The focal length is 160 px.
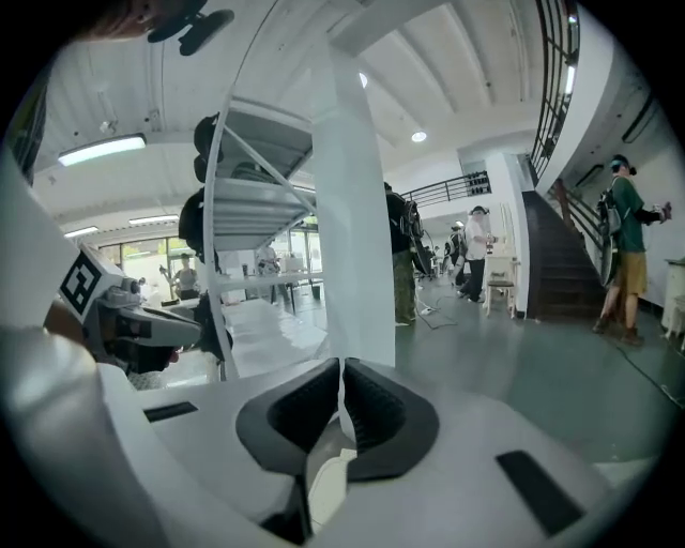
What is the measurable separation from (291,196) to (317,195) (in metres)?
0.17

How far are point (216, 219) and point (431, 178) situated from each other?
6703 millimetres

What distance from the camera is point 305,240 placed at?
212.90 inches

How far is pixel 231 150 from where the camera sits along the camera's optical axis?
590mm

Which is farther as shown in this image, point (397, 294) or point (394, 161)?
point (394, 161)

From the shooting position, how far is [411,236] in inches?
64.63

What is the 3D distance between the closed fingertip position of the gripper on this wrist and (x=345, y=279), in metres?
0.51

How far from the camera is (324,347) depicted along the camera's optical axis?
2.579ft

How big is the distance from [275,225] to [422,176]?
631.2cm

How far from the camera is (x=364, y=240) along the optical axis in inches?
23.08

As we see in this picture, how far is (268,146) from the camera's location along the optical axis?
78.5 centimetres

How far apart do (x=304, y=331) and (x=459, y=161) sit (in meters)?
7.13

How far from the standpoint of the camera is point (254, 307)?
5.829 feet

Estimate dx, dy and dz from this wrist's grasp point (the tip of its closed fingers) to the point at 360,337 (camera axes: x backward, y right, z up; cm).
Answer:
(-48.0, 6.9, -18.2)

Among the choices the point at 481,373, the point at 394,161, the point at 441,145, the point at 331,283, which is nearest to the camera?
the point at 331,283

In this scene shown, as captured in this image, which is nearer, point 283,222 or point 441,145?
point 283,222

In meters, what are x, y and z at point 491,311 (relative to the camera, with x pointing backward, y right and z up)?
(-1.712, 2.025, -0.493)

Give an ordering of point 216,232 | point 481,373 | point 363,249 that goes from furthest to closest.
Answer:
point 216,232, point 481,373, point 363,249

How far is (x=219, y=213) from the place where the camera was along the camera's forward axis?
0.77m

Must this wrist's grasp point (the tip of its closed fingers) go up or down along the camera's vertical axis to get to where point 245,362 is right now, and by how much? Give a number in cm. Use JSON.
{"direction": "down", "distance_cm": 38.6}

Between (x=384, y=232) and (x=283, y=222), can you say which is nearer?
(x=384, y=232)

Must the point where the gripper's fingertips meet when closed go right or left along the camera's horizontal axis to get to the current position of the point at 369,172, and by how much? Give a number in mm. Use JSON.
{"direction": "right", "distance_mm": 119}

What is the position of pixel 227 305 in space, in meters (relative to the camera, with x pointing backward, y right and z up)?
(-1.863, -1.561, -0.397)

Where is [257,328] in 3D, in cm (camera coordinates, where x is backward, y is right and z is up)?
(-114.2, -67.9, -41.0)

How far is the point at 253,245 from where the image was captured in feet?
5.91

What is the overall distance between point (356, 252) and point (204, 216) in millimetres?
544

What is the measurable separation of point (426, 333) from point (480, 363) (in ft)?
2.16
